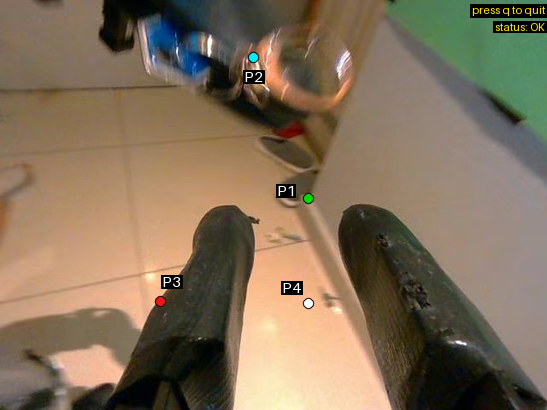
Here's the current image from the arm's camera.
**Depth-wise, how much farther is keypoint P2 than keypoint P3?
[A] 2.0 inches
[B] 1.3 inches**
B

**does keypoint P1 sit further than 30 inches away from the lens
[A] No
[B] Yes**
B

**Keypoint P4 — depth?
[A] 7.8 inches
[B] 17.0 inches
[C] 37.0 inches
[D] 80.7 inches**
C

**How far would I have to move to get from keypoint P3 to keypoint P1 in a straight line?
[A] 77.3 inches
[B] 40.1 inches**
B

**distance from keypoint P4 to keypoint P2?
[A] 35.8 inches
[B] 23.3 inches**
A

